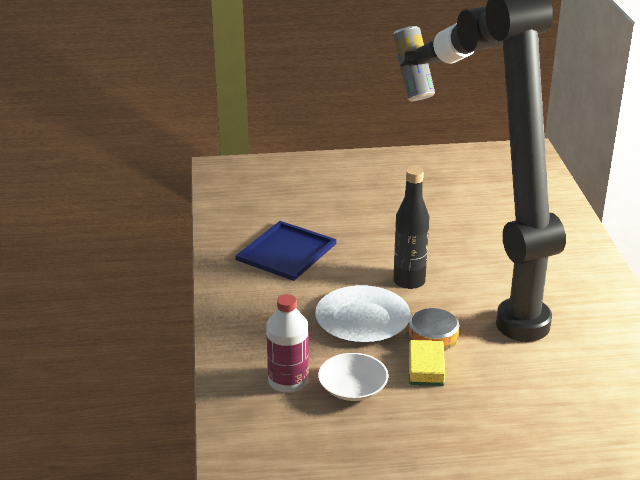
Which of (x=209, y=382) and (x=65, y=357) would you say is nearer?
(x=209, y=382)

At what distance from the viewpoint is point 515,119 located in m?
1.697

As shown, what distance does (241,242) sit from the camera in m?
2.105

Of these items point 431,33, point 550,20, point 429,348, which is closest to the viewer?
point 550,20

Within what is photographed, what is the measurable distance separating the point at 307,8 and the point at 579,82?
2.742m

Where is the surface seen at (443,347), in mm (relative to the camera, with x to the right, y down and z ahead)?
(205, 179, 1781)

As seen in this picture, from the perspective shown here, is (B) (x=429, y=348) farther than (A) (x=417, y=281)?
No

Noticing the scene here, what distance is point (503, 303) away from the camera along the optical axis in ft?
6.137

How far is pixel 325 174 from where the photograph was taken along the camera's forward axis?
7.668 ft

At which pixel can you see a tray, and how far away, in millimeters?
(286, 250), 2074 millimeters

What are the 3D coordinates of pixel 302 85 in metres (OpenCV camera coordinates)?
(-0.074, -0.656, 4.547)

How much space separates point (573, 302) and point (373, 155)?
660 mm

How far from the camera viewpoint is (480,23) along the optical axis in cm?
177.3

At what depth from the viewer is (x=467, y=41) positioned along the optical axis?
71.66 inches

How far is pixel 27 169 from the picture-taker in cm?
392.3

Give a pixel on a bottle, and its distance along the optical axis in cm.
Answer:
(287, 347), 167.5 cm

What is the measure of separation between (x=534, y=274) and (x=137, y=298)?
172.0 centimetres

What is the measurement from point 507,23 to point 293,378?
64.7 centimetres

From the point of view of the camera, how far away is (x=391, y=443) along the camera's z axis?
162.5cm
